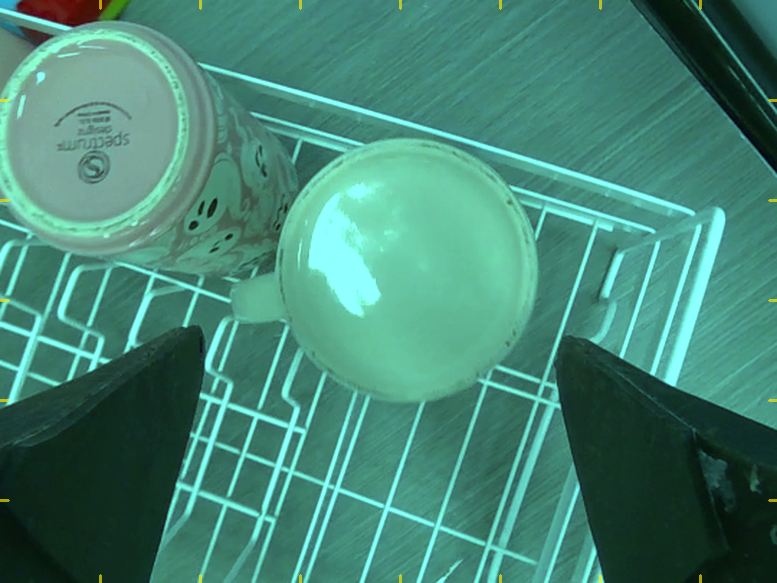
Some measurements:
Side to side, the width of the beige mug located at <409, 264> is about 74 millimetres.
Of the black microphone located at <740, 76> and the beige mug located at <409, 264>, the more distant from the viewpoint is the black microphone.
